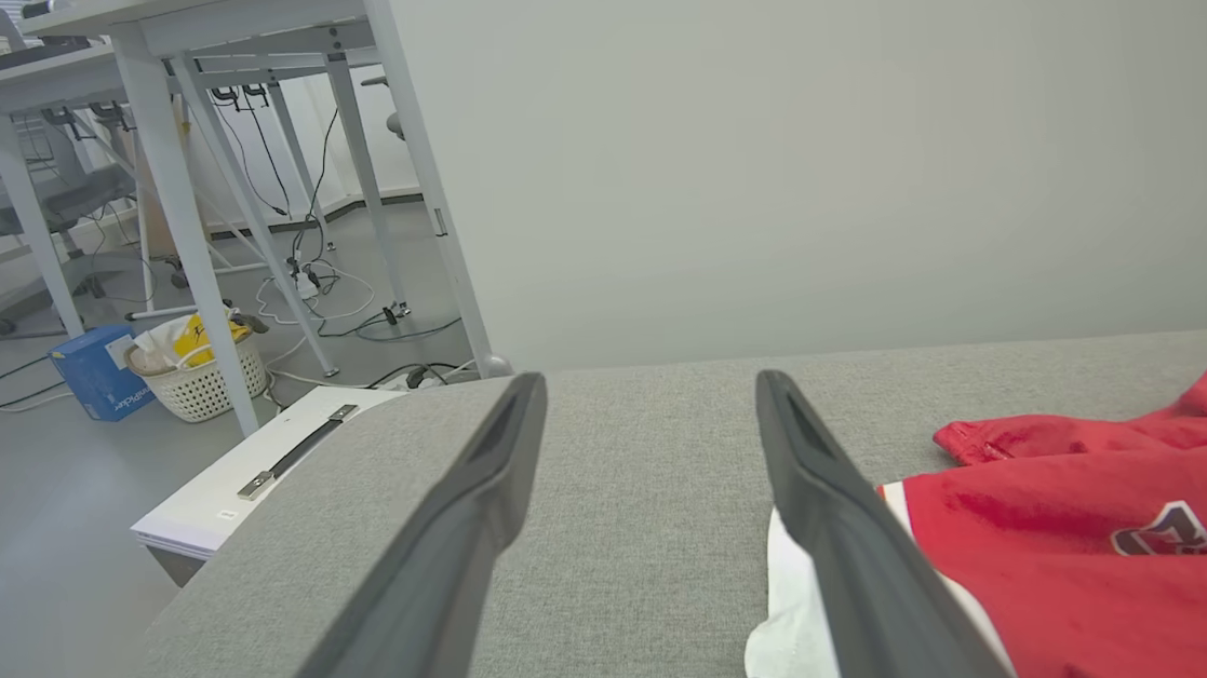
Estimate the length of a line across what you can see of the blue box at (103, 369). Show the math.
Physical span ≈ 21.2 cm
Endpoints: (85, 333), (127, 414)
Span in the image = √((127 - 85)² + (414 - 333)²) = 91 px
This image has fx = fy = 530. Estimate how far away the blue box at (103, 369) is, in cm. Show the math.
Depth = focal length · physical span / span in the image = 530 · 21.2 / 91 = 123.5 cm
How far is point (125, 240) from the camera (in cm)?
217.7
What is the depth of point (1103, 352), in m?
0.38
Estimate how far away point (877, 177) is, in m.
0.56
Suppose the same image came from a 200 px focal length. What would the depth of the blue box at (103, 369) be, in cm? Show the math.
Depth = focal length · physical span / span in the image = 200 · 21.2 / 91 = 46.6 cm
